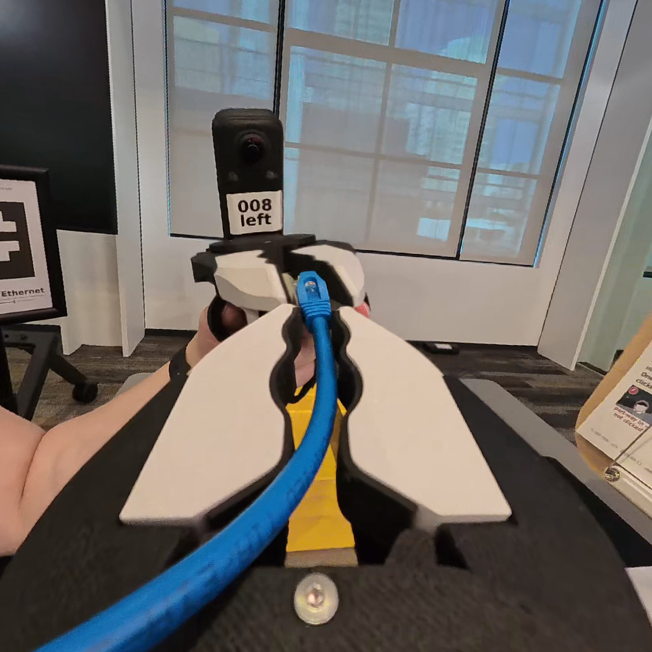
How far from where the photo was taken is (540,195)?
3.163 m

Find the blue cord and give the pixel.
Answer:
[300,458]

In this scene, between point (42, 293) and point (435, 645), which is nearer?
point (435, 645)

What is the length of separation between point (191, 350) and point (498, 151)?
334.4cm

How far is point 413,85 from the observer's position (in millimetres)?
2778

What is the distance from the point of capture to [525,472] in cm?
7.1

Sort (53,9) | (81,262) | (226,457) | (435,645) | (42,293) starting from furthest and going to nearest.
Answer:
(81,262)
(53,9)
(42,293)
(226,457)
(435,645)

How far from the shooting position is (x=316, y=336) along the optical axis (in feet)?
0.414

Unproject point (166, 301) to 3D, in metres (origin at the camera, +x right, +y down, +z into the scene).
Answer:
(-1.199, -0.182, 2.839)

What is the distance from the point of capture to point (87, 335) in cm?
260.3

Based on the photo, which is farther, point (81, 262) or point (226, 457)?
point (81, 262)

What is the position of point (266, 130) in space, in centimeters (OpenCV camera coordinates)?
(-3.9, -12.4, 24.5)

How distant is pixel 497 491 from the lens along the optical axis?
6.8 cm

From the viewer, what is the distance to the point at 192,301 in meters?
2.871

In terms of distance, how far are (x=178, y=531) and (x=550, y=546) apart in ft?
0.194

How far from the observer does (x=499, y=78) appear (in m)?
2.854

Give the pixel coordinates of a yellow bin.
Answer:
(315, 497)

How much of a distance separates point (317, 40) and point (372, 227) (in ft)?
4.220
